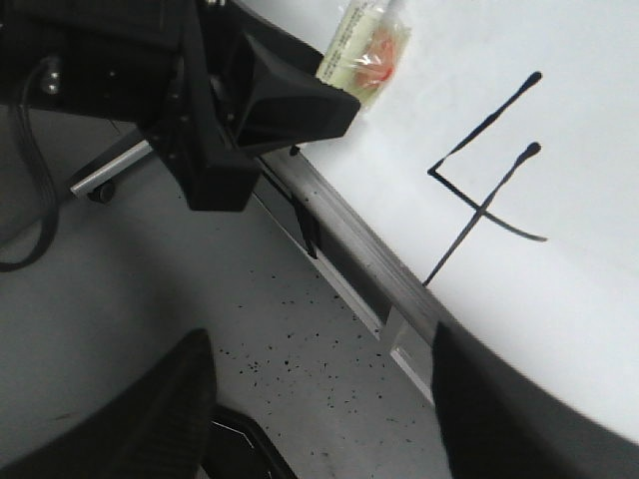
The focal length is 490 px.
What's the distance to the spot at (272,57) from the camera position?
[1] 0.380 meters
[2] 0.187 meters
[2] 0.187 meters
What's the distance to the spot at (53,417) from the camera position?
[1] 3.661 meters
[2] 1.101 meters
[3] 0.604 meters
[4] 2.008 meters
[2] 1.101 meters
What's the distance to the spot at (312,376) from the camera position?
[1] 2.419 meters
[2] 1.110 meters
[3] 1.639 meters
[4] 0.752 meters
[2] 1.110 meters
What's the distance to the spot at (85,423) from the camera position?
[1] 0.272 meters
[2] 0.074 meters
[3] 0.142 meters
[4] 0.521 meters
[2] 0.074 meters
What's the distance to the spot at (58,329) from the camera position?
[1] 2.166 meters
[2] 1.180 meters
[2] 1.180 meters
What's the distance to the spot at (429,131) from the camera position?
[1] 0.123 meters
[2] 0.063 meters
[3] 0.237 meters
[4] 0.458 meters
[3] 0.237 meters
